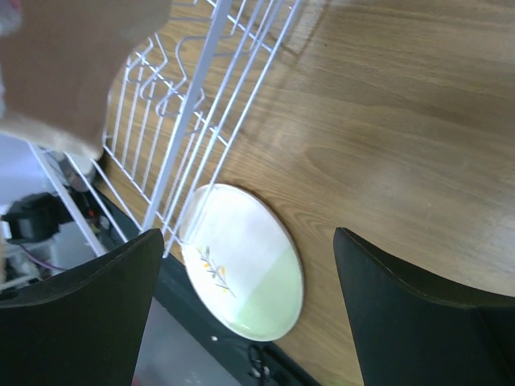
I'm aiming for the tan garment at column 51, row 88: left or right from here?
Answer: left
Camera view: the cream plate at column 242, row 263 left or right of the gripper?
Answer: left
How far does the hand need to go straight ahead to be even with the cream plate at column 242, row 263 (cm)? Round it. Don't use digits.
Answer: eleven centimetres
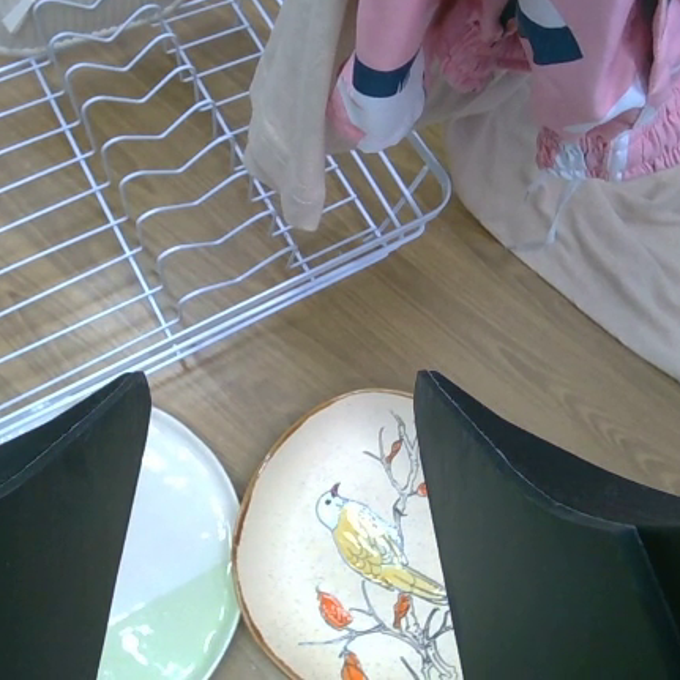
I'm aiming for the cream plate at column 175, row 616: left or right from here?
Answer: left
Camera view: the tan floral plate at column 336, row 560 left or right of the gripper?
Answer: right
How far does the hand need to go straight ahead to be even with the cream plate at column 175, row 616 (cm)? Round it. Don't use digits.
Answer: two centimetres
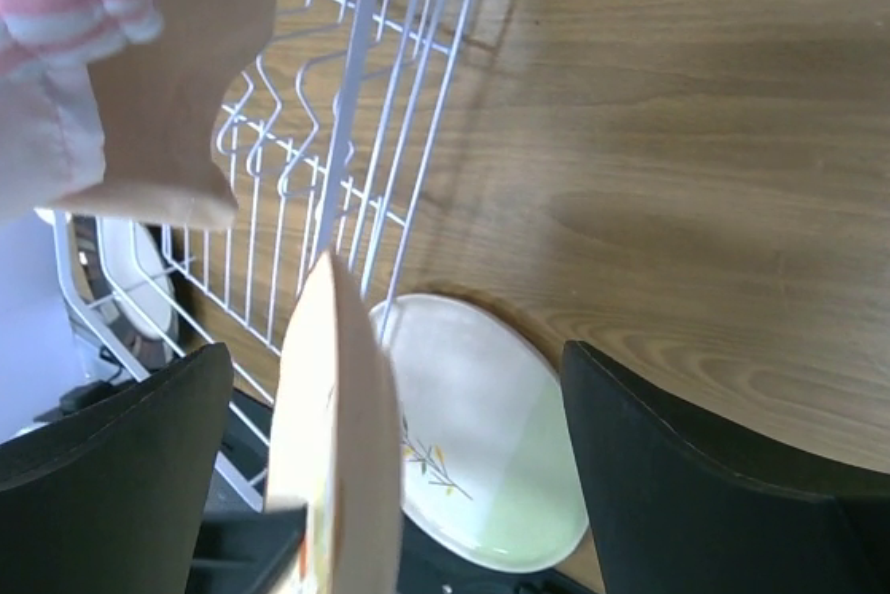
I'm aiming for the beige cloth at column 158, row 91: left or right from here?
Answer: left
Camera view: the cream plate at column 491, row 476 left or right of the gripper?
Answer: right
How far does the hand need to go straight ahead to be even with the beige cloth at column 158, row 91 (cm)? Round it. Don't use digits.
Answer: ten centimetres
